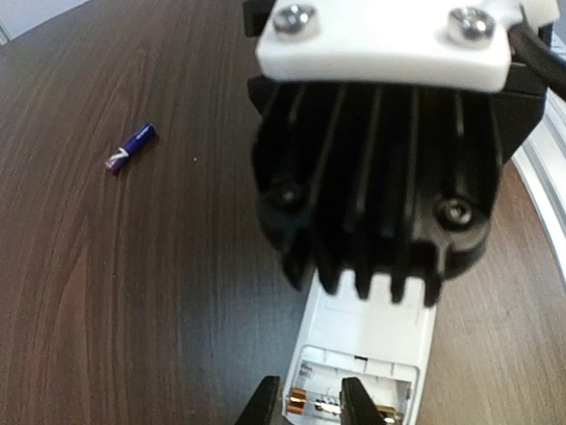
Looking at this photo, what's the depth of the spot at (10, 155)?
1. 27 cm
2. 41 cm
3. 61 cm
Answer: 1.
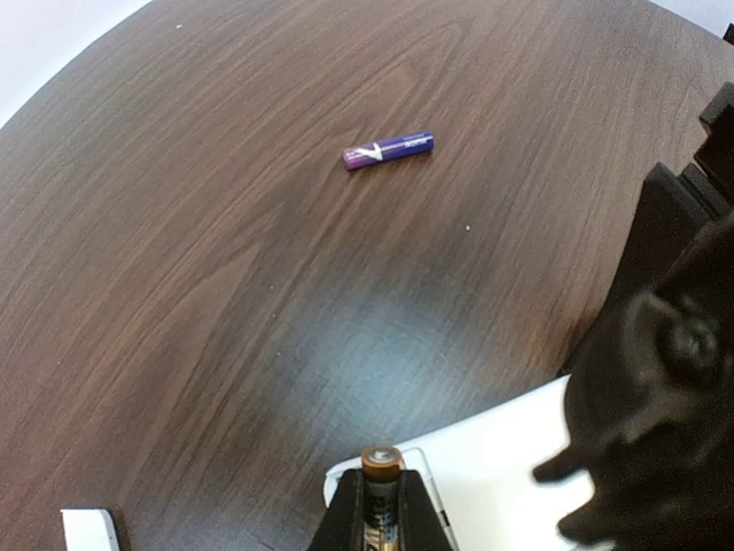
Looking at this photo, what's the depth of the spot at (627, 111)?
1. 33 cm
2. 19 cm
Answer: 2.
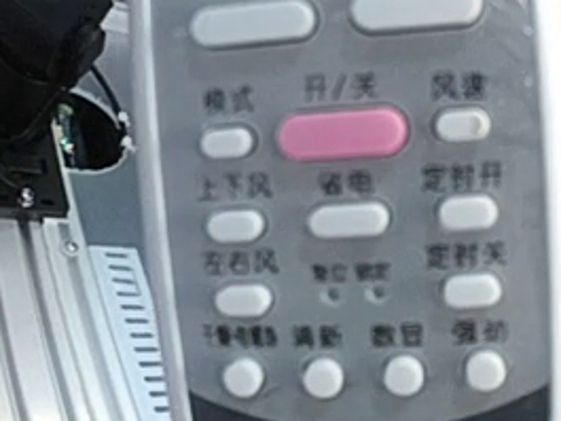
Looking at this photo, what's the depth of the spot at (291, 417)?
1. 6 cm
2. 9 cm
Answer: 2.
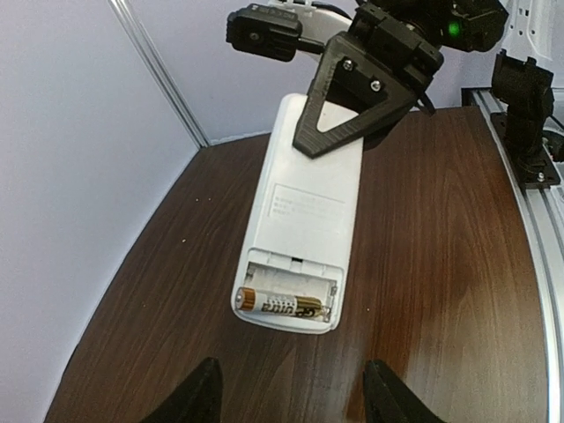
Looking at this photo, what's the depth of the spot at (485, 180)?
1. 36 cm
2. 55 cm
Answer: 1.
